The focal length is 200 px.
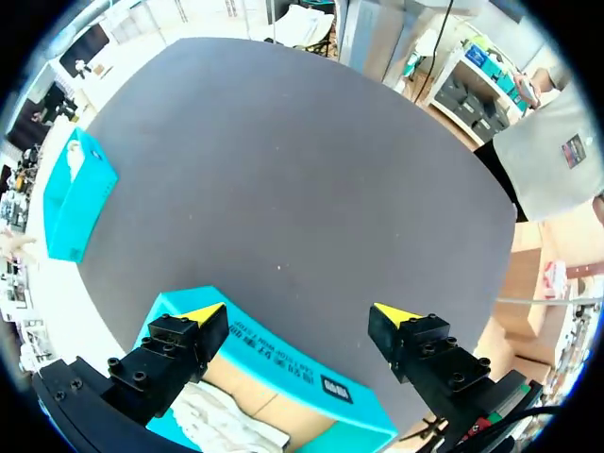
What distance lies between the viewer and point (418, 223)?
1.111ft

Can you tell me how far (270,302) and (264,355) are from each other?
0.105m

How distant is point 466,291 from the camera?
1.028 ft

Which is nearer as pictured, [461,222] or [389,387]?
[389,387]

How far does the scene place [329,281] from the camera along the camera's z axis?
12.56 inches

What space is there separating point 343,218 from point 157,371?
32.9cm

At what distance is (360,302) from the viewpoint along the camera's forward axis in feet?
1.027

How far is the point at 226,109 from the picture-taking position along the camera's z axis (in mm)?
386

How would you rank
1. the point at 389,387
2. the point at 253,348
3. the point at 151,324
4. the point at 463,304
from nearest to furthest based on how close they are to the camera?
the point at 151,324, the point at 253,348, the point at 389,387, the point at 463,304

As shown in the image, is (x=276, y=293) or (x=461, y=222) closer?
(x=276, y=293)

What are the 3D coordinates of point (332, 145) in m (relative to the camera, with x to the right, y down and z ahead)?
(0.064, -0.168, 0.366)

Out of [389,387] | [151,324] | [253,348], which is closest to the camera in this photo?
[151,324]

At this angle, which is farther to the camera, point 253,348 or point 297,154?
point 297,154

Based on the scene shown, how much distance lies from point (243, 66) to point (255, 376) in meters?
0.695

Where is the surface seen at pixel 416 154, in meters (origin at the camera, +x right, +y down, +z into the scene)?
(0.259, -0.172, 0.367)

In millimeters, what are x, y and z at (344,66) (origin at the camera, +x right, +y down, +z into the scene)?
(129, -477, 422)

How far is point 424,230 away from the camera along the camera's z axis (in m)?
0.336

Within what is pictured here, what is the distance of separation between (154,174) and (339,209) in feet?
1.358

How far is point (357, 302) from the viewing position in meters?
0.313

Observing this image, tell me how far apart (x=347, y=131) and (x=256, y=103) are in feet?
0.725

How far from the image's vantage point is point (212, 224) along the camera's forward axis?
335mm

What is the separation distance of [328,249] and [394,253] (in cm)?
12.2

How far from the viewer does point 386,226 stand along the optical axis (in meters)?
0.337
